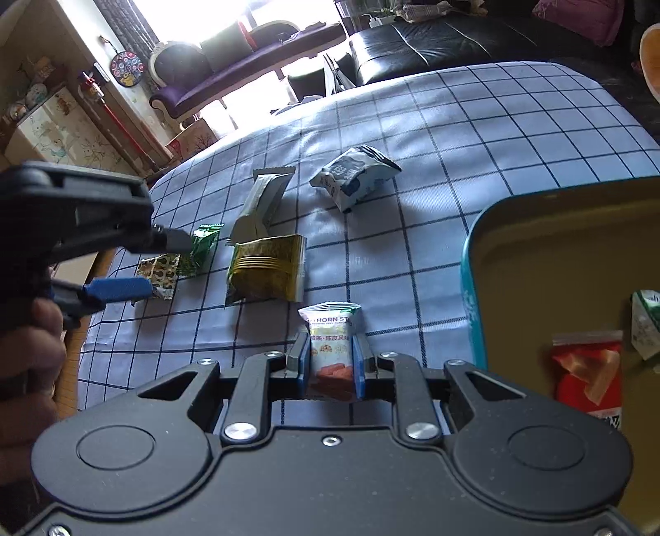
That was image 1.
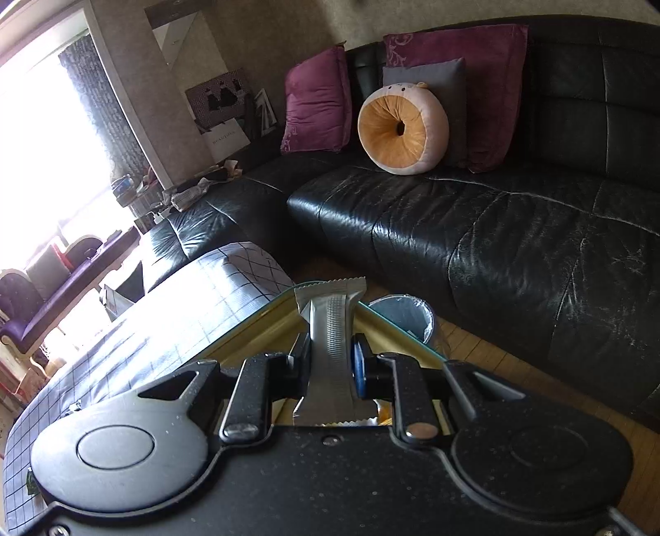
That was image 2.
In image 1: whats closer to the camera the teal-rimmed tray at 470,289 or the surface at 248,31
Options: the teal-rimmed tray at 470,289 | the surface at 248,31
the teal-rimmed tray at 470,289
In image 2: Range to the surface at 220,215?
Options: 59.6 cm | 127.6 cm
127.6 cm
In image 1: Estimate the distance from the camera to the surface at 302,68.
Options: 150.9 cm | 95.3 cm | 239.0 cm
150.9 cm
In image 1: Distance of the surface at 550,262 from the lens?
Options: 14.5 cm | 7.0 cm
14.5 cm
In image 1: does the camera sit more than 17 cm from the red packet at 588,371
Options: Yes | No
No
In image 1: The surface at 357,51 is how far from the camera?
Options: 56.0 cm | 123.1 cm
123.1 cm
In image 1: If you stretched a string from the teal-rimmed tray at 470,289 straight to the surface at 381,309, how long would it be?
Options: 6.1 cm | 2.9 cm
6.1 cm
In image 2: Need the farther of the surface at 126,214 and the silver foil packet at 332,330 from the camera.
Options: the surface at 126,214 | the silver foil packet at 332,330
the surface at 126,214
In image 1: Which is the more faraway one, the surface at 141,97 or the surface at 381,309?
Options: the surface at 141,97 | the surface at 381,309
the surface at 141,97
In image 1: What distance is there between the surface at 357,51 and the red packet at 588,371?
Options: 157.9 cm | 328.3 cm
157.9 cm
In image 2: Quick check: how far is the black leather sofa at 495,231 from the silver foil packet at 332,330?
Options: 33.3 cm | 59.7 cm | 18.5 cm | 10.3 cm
59.7 cm
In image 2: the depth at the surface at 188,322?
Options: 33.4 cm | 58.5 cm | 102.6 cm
33.4 cm
